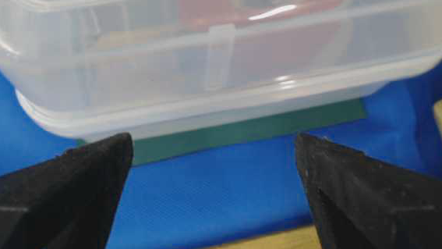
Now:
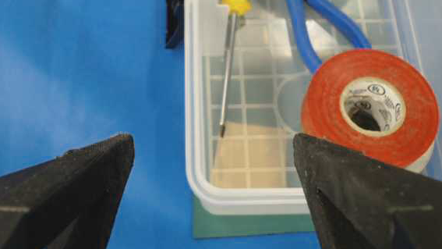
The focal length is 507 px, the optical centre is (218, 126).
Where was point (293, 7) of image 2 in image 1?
out of view
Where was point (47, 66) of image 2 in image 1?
out of view
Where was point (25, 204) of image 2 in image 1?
on the gripper
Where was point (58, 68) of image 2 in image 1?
out of view
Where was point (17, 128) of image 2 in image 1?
out of view
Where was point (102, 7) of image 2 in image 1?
out of view
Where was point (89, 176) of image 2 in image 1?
on the gripper
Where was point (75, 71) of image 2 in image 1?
out of view
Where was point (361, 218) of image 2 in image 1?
on the gripper
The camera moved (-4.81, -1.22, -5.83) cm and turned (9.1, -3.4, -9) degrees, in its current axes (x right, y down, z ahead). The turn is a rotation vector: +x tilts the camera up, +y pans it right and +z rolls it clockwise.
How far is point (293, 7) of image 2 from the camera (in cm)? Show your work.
In image 1: out of view, so can't triangulate
Estimated depth ≈ 37.8 cm
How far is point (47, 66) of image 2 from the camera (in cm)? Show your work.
In image 1: out of view, so can't triangulate
Estimated depth ≈ 37.7 cm
